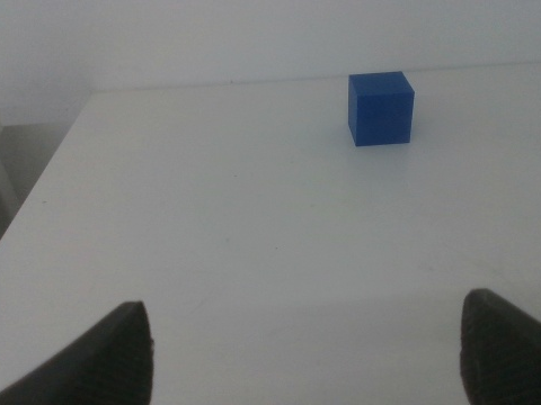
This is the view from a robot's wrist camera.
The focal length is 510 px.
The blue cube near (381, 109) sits 44.0 cm from the camera.
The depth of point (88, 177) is 46.3 cm.
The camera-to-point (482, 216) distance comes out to 37.1 cm.
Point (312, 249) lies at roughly 35.8 cm from the camera.
